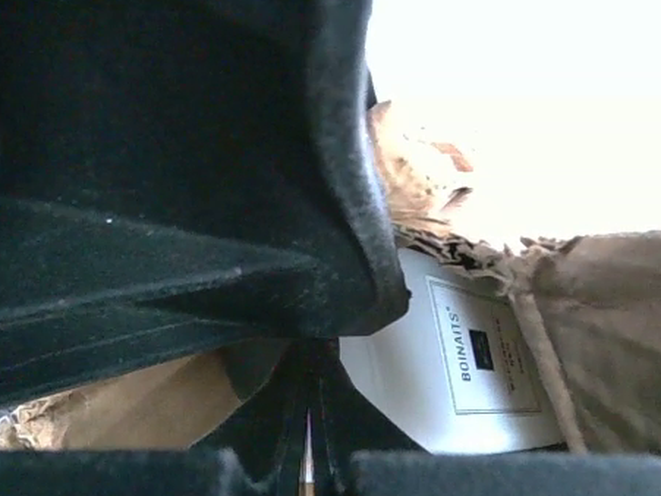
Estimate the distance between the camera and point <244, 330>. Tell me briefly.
0.092 m from the camera.
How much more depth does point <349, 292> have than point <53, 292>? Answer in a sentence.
My estimate is 0.034 m.
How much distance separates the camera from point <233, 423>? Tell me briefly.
Somewhere near 0.089 m.
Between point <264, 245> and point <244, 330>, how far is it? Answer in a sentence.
The distance is about 0.025 m.
